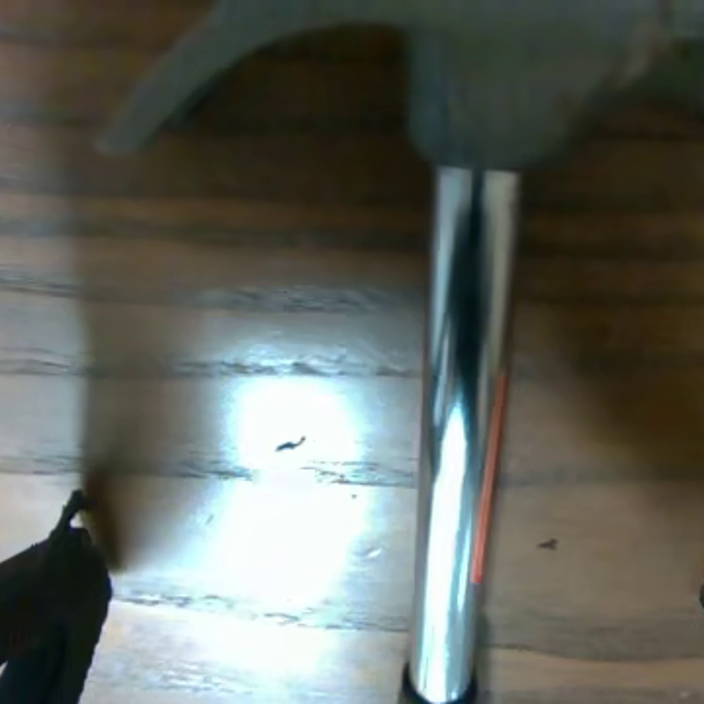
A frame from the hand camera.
The straight-line distance between the gripper tips and the hammer at [519, 61] is 0.073 meters.
